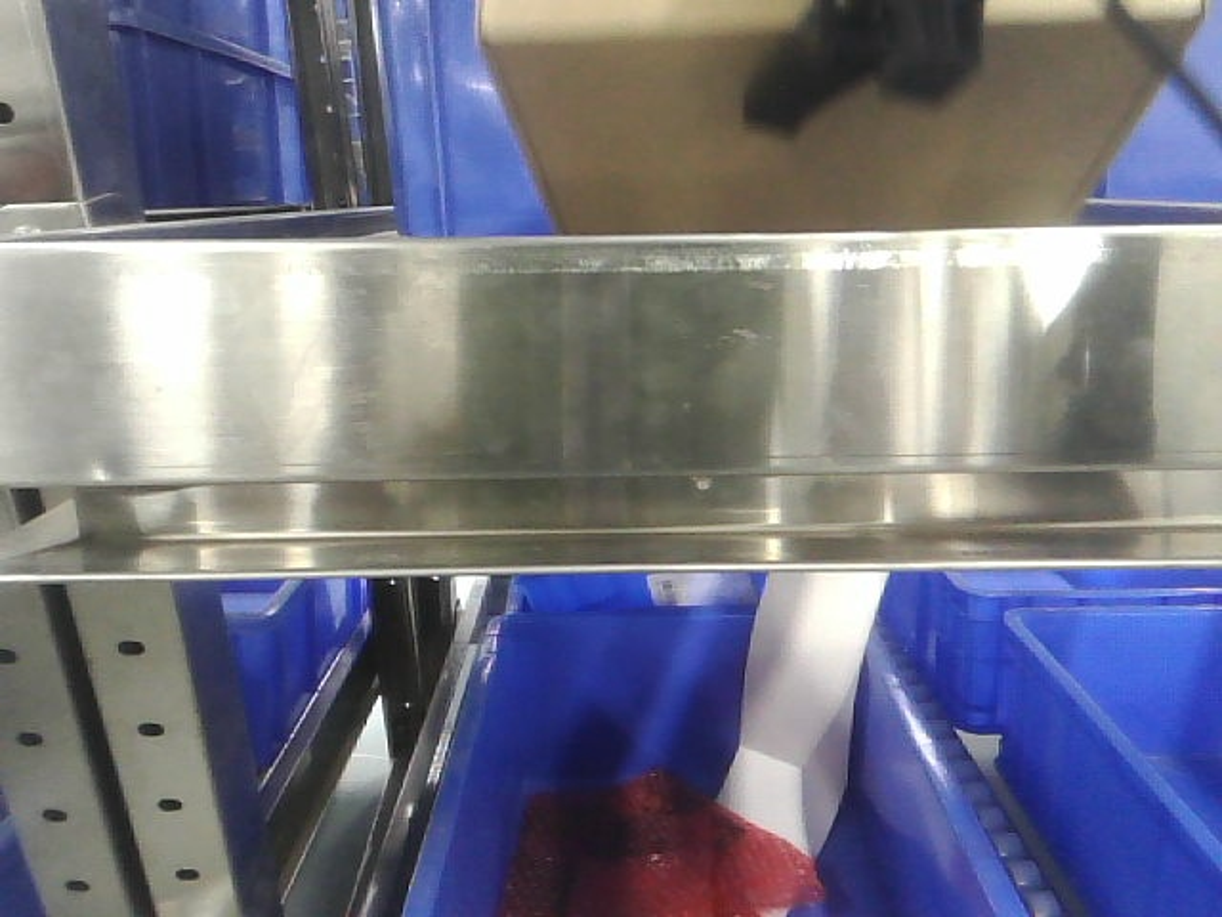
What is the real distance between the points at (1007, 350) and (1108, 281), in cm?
3.2
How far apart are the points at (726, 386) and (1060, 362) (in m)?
0.094
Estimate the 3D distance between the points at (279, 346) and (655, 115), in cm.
17.5
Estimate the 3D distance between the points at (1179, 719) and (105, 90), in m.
1.023
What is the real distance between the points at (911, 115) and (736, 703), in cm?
66.1
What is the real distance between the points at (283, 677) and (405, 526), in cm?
71.9
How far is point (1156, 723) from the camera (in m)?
0.921
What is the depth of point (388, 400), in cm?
26.8
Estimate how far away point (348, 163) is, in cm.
99.5
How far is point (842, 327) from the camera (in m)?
0.261
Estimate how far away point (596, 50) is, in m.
0.324
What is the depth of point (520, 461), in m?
0.274
